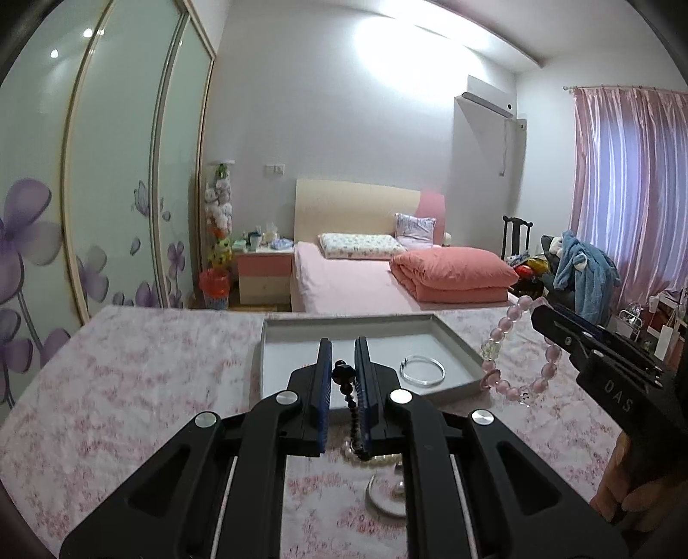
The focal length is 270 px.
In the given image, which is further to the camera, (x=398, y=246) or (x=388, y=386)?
(x=398, y=246)

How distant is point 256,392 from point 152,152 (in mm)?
1512

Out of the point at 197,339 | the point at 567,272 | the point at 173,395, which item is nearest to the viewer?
the point at 173,395

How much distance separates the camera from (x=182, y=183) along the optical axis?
5.275 feet

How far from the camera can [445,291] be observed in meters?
1.352

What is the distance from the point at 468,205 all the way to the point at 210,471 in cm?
305.1

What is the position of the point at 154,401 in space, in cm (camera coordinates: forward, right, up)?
(24.9, -24.1, -15.6)

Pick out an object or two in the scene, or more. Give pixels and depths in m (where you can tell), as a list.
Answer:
- pink bed (357, 280): 1.603 m
- thin silver bangle (422, 370)
- shallow grey tray (456, 344): 0.428 m

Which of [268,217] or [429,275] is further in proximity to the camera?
[268,217]

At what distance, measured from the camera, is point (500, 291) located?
4.646ft

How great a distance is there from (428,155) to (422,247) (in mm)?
977

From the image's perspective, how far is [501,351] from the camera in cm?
43.5

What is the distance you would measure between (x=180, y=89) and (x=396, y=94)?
1.900 m

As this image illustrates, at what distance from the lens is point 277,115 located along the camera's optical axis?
1.931 metres

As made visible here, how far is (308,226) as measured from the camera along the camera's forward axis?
2257 mm

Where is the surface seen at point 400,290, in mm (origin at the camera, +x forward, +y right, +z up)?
(1522, 331, -59)

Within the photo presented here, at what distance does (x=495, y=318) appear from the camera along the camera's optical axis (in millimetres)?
573

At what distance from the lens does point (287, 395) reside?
7.6cm
